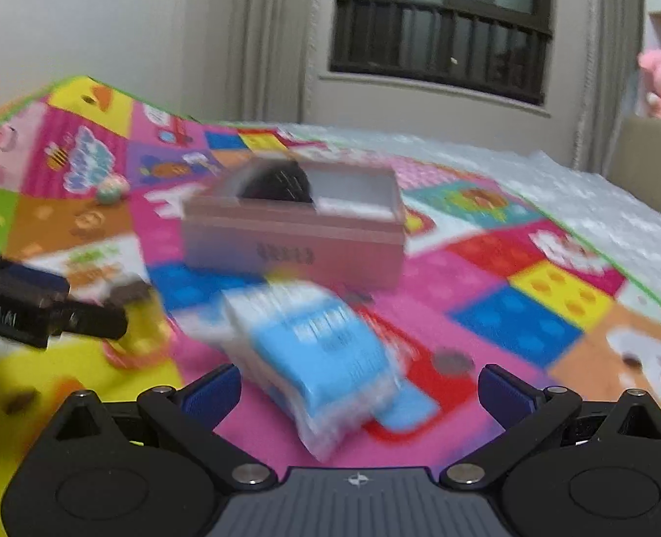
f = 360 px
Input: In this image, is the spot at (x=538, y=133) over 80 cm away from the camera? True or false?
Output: true
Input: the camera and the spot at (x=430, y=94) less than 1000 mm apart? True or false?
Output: false
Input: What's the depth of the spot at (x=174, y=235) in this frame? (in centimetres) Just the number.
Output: 39.0
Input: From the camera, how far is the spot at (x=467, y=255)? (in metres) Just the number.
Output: 0.381
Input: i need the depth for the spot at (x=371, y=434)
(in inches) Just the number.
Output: 6.8
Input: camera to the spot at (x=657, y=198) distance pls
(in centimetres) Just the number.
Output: 86.6
